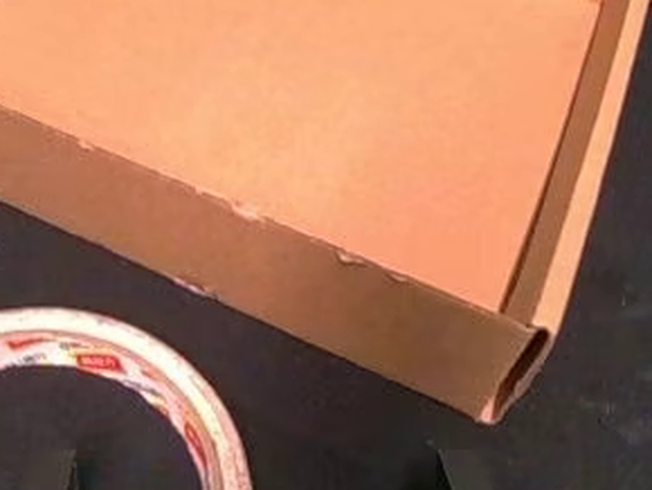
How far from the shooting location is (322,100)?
280 mm

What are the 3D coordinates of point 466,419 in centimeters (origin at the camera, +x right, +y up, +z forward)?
(3.3, -4.1, 21.7)

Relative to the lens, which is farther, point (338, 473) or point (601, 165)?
point (601, 165)

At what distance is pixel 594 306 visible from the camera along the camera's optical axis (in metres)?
0.25

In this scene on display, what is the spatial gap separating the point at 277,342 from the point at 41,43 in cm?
13.2

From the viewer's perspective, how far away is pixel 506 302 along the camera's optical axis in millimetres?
240

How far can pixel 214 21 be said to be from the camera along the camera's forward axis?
0.30m

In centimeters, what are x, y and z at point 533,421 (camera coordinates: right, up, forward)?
(4.9, -4.2, 22.0)

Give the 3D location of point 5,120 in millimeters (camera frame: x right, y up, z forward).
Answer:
(-78, 30, 207)

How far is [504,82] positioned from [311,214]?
0.09m

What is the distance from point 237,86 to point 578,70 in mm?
119

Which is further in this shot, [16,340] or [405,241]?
[405,241]

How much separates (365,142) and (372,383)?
8.3cm

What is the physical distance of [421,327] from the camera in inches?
7.89

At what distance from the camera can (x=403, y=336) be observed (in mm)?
205

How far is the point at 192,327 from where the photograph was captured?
22.0cm

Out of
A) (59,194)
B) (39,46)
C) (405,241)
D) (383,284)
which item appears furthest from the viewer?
(39,46)

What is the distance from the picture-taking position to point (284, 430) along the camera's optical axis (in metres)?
0.21

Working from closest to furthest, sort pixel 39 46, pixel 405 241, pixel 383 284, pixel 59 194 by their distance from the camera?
pixel 383 284
pixel 59 194
pixel 405 241
pixel 39 46

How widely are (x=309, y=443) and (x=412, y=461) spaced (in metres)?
0.02

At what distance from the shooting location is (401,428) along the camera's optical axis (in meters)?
0.21

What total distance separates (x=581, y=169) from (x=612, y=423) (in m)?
0.06
